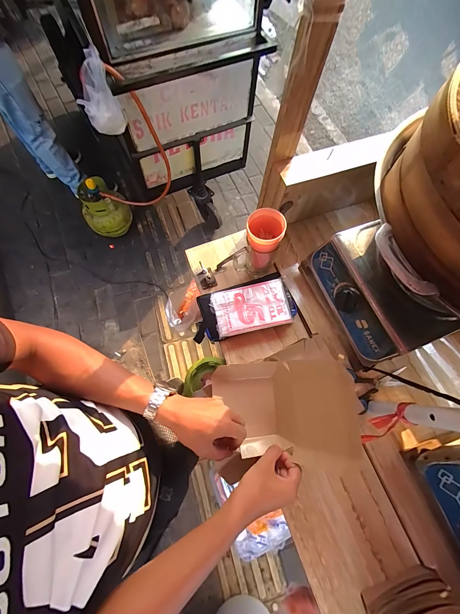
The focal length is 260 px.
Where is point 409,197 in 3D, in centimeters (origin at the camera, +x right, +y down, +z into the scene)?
(25.3, -15.5, 36.6)

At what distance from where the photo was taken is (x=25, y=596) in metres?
0.213

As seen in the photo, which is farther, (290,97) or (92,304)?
(92,304)

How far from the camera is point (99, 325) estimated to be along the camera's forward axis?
1.419m

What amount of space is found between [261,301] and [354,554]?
1.626ft

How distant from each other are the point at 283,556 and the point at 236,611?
266 millimetres

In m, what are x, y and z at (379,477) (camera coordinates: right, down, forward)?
(0.288, 0.327, 0.499)

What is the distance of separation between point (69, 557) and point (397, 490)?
0.553m

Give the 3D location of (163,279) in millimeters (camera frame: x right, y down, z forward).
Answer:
(-380, -159, 1481)

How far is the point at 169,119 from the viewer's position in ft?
3.356

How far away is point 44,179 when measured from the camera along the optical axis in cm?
166.0

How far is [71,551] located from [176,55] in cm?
122.3

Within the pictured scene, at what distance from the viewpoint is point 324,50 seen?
0.349 meters

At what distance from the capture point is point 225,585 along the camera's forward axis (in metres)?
1.072

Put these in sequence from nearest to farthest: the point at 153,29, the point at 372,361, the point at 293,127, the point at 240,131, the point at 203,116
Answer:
1. the point at 293,127
2. the point at 372,361
3. the point at 153,29
4. the point at 203,116
5. the point at 240,131

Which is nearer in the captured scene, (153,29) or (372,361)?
(372,361)

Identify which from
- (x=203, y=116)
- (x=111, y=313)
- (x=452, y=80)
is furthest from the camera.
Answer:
(x=111, y=313)

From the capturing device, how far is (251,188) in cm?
160.8

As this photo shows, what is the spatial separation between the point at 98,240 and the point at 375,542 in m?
1.715

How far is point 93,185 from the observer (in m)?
1.368

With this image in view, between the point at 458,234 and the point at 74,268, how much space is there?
1649mm

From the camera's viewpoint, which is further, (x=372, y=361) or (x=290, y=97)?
(x=372, y=361)

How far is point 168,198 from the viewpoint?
159.8cm
